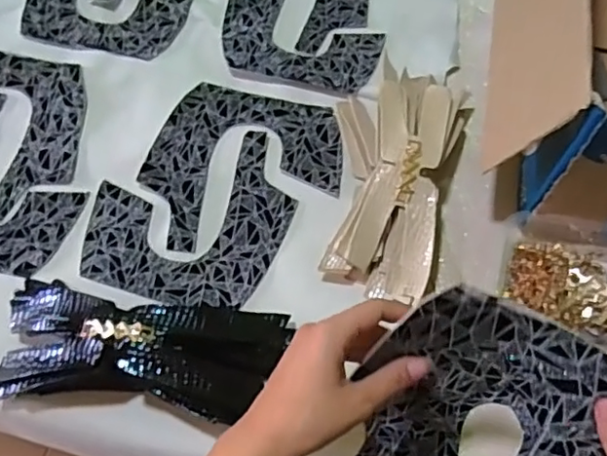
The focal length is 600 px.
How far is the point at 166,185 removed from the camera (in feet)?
1.907

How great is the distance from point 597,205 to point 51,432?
19.90 inches

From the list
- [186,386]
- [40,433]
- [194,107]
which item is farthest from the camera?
[194,107]

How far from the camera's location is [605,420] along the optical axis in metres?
0.353

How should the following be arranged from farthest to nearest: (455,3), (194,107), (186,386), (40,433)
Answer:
(455,3), (194,107), (40,433), (186,386)

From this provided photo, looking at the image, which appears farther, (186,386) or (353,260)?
(353,260)

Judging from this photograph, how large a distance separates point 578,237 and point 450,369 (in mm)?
183

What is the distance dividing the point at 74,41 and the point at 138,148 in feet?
0.511

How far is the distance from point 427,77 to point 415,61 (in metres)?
0.030

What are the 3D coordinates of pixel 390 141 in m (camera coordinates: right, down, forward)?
(0.079, -0.079, 0.546)

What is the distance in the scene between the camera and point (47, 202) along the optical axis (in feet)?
1.925

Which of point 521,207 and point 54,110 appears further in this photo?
point 54,110

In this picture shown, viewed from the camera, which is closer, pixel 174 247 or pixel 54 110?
pixel 174 247

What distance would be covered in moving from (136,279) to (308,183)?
0.183 metres

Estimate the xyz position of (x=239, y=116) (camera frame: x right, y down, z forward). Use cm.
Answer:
(-6.6, -11.4, 61.0)

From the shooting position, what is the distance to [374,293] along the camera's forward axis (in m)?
0.550

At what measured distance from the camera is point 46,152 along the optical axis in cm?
60.3

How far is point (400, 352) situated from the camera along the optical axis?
1.286 ft

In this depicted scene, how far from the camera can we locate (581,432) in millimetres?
371

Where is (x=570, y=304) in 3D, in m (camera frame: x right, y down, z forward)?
(0.231, 0.066, 0.521)

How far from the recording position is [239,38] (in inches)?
25.70

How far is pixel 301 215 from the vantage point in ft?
1.891

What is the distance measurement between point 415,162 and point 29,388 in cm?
37.4
